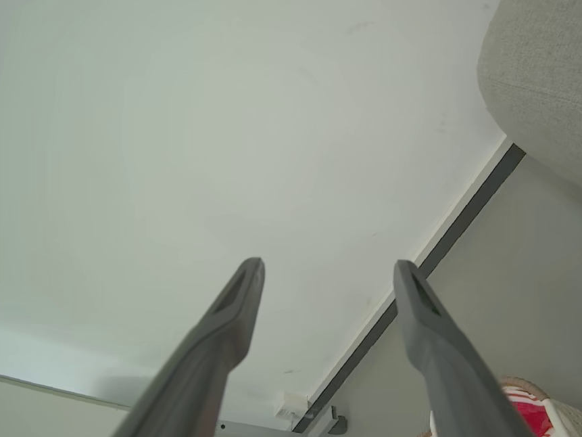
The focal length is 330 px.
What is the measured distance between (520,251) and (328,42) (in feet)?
1.714

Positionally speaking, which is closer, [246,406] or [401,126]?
[401,126]

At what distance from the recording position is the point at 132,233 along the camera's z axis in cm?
78.9

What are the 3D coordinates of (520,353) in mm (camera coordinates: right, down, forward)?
(393, 230, 500)

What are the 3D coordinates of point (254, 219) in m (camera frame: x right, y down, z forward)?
(-0.081, 0.003, 0.761)

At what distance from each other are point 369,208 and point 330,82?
274 millimetres

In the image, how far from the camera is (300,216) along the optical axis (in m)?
0.753

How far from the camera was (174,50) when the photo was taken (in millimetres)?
609

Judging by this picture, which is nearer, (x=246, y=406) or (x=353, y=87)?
(x=353, y=87)

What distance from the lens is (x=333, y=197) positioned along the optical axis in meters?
0.728

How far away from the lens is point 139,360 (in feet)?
3.283

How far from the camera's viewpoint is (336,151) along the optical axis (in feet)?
2.228

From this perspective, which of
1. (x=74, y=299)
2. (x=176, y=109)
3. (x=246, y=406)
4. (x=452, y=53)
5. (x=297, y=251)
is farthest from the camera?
(x=246, y=406)

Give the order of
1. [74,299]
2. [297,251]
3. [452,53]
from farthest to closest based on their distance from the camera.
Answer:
[74,299]
[297,251]
[452,53]

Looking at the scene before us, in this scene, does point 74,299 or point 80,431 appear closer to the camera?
point 80,431

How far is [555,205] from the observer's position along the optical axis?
54.4 cm

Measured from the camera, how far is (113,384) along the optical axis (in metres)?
1.058

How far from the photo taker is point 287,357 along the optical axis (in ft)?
3.240

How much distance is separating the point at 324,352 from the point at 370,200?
1.696ft

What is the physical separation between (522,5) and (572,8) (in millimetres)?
78

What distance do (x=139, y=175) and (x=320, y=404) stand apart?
35.12 inches

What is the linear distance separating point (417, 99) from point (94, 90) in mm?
588

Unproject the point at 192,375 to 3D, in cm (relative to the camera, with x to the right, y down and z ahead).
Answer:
(-2.1, 3.3, 7.0)
